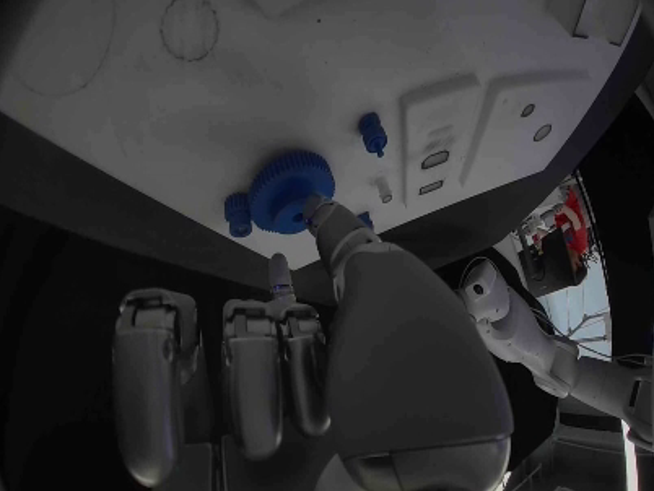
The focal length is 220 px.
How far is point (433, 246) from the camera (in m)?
0.407
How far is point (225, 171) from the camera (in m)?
0.120
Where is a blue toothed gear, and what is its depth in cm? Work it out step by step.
Location: (280, 191)
Endpoints: (260, 226), (319, 157)
Size in the image = √((319 - 260)² + (226 - 157)²) = 91 px
Real size ≈ 5.7 cm
Depth = focal length × real size / size in the image = 220 × 5.7 / 91 = 13.8 cm
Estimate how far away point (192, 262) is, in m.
0.212
